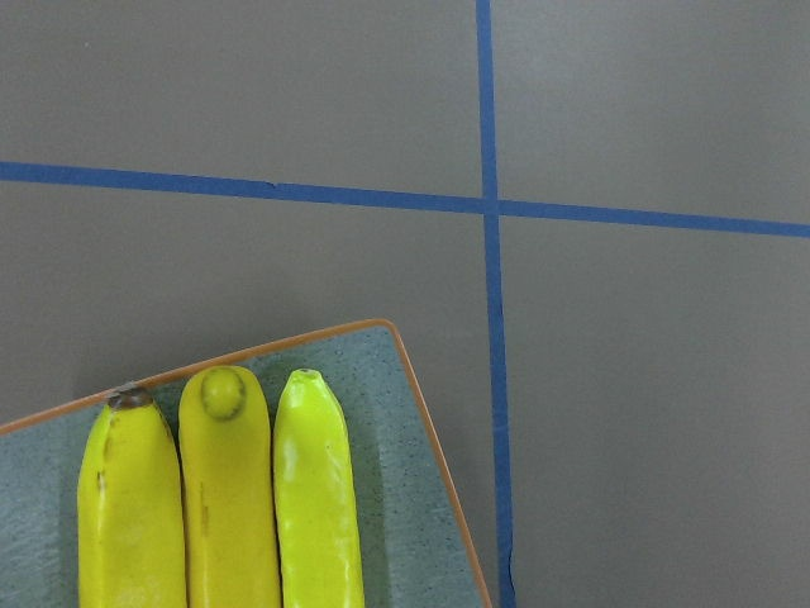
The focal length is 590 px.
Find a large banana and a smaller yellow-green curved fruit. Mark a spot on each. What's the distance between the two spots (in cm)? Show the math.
Large banana: at (130, 507), depth ≈ 22.6 cm
Smaller yellow-green curved fruit: at (317, 509), depth ≈ 25.0 cm
Difference in the image plane ≈ 6.9 cm
Depth difference = 25.0 − 22.6 = 2.4 cm
Distance = √(difference in the image plane² + depth difference²) = √(6.9² + 2.4²) = 7.3 cm
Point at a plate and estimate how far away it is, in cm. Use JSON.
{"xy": [420, 560], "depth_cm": 27.8}
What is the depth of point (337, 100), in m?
0.355
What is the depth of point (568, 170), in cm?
39.1
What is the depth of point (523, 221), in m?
0.377
